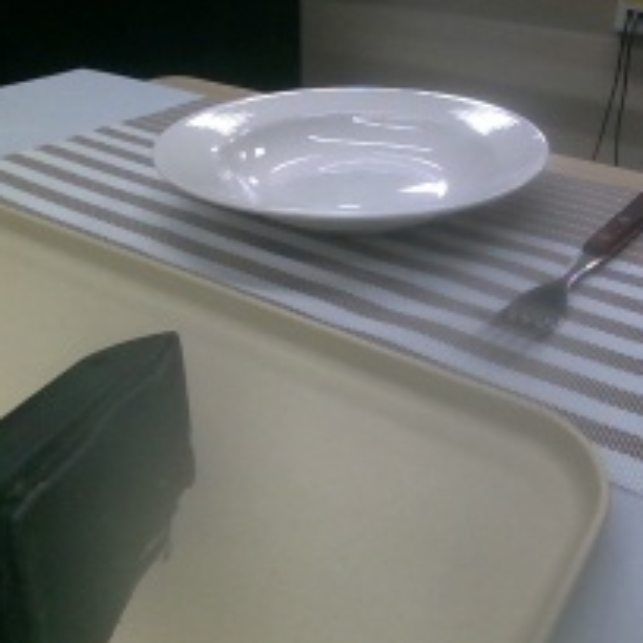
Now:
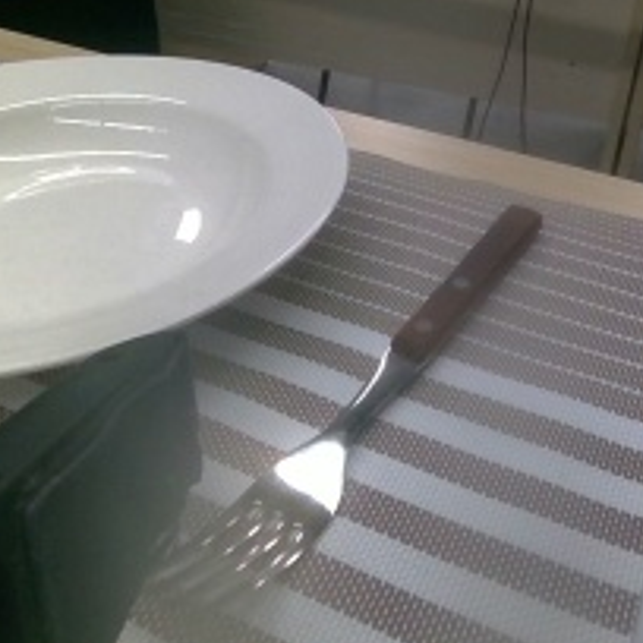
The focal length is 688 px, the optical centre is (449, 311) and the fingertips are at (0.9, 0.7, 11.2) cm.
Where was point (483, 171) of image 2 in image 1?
[619, 181]
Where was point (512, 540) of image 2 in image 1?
out of view
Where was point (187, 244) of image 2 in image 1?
[437, 194]
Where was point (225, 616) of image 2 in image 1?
[510, 350]
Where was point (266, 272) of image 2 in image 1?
[496, 195]
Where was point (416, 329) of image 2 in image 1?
[599, 238]
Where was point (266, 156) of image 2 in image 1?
[488, 146]
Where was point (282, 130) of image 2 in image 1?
[497, 133]
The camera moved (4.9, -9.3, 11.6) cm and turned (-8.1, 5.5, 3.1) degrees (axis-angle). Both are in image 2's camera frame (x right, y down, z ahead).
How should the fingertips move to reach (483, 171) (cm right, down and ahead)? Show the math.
Match in image 1: (619, 181)
Lens distortion: small
Without the rotation = (619, 181) rotated by (8.1, -5.5, -3.1) degrees = (545, 73)
Parallax in y = 73 − 171 = -98 px
Pixels from centre = 73 − 311 = -238 px
Depth = (focal length × move down − pixels from centre × move ahead) ÷ parallax = (688 × (-9.3) − (-238) × 11.6) ÷ (-98) = (-6398.4 − (-2760.8)) ÷ (-98) = -3637.6 ÷ (-98) = 37.1 cm
Right of the camera = (x − centre x) × depth ÷ focal length = (483 − 449) × 37.1 ÷ 688 = 1.8 cm
Down from the camera = (y − centre y) × depth ÷ focal length = (171 − 311) × 37.1 ÷ 688 = -7.5 cm
From the fingertips = (right, down, depth) − fingertips = (1.8, -7.5, 37.1) − (0.9, 0.7, 11.2) = (0.9, -8.2, 25.9) cm
Would the fingertips close on that exact spot? no
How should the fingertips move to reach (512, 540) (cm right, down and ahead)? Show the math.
Match in image 1: out of view, so can't triangulate
Estimated depth ≈ 17.5 cm
Right of the camera = (x − centre x) × depth ÷ focal length = (512 − 449) × 17.5 ÷ 688 = 1.6 cm
Down from the camera = (y − centre y) × depth ÷ focal length = (540 − 311) × 17.5 ÷ 688 = 5.8 cm
From the fingertips = (right, down, depth) − fingertips = (1.6, 5.8, 17.5) − (0.9, 0.7, 11.2) = (0.7, 5.1, 6.3) cm
Would the fingertips close on that exact spot? no
